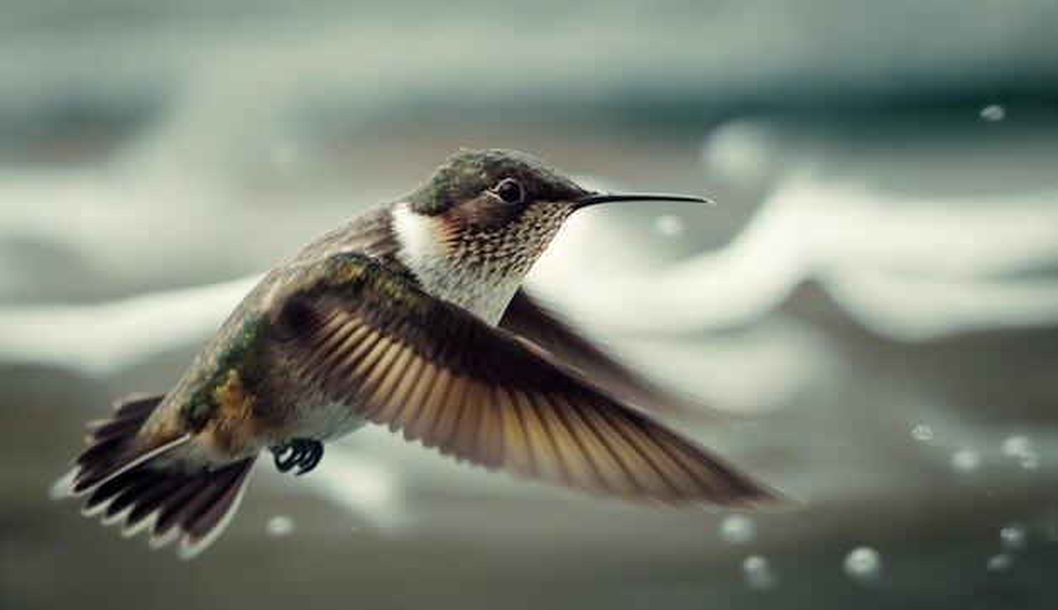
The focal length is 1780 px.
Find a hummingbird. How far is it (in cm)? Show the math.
Location: (403, 367)
Edges: (93, 423), (702, 200)
Apparent size = √((702 − 93)² + (423 − 200)²) = 649 px
Actual size ≈ 8.2 cm
Distance from the camera = focal length × actual size / apparent size = 1780 × 8.2 / 649 = 22.5 cm
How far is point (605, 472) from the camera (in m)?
0.206
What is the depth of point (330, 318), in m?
0.227
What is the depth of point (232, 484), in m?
0.249
